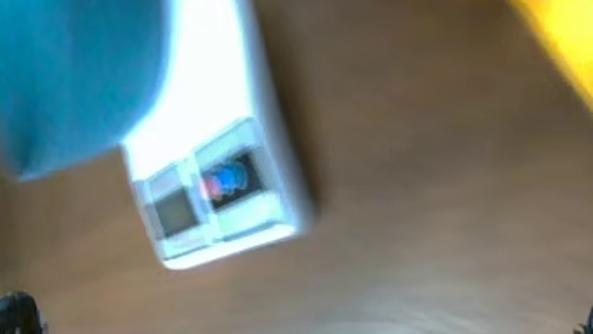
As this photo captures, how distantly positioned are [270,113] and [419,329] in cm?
11.9

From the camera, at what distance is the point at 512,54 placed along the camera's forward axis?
183 mm

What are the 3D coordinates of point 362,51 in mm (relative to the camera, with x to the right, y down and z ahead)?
(28, -49, 236)

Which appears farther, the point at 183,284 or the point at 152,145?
the point at 183,284

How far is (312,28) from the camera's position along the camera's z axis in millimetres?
260

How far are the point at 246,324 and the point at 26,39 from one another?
22.7 cm

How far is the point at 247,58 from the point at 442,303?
0.470 ft

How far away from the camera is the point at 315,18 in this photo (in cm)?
25.6

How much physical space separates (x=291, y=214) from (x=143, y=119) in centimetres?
9.7

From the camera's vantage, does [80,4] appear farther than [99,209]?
No

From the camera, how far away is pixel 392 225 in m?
0.238

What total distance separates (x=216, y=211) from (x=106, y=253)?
0.822ft

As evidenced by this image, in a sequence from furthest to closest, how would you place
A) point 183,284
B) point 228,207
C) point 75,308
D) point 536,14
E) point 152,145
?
point 75,308 > point 183,284 > point 152,145 > point 228,207 > point 536,14

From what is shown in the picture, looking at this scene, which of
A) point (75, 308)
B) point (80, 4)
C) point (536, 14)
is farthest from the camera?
point (75, 308)

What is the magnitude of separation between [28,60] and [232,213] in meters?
0.176

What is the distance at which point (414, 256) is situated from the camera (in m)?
0.230

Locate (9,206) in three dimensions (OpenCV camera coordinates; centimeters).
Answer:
(-41.8, 5.6, 84.3)

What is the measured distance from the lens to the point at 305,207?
0.895 ft

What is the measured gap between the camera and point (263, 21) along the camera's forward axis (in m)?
0.289

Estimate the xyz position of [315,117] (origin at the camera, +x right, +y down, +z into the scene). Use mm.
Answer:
(9, -24, 266)

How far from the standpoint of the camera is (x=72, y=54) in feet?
0.777

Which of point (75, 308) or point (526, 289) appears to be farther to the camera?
point (75, 308)

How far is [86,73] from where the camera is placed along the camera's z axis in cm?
24.6
